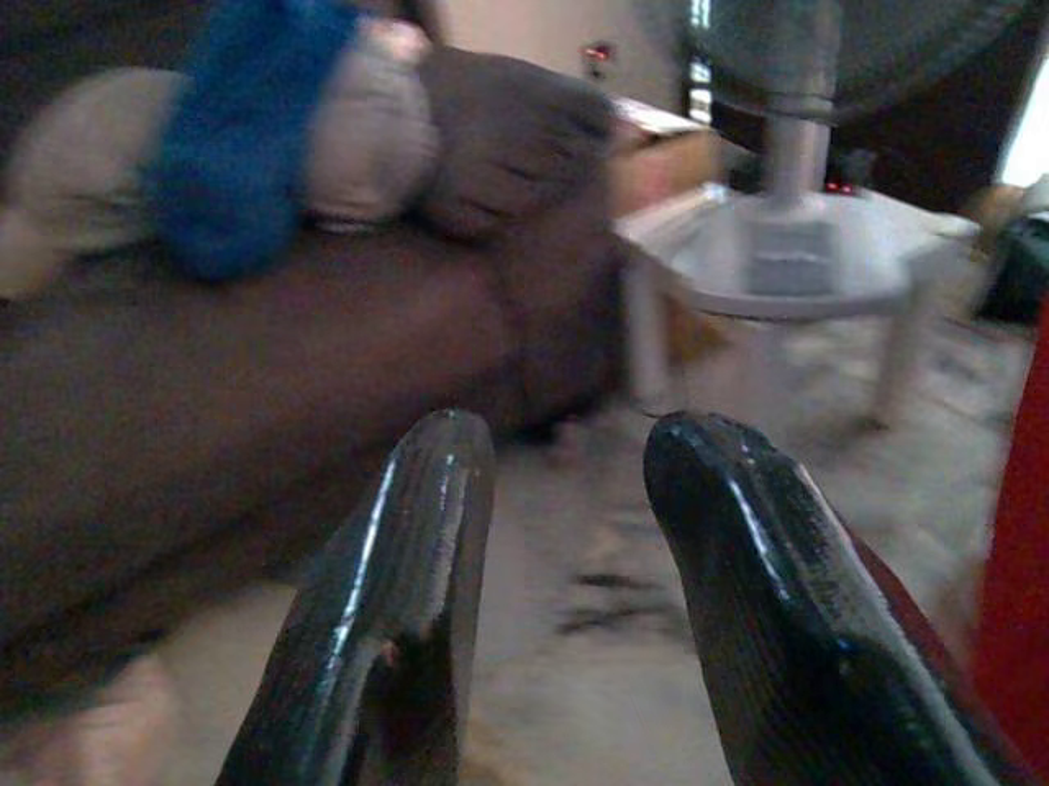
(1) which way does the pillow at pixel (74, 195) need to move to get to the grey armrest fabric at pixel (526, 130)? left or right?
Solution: right
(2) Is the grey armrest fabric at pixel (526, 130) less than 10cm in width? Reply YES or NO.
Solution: NO
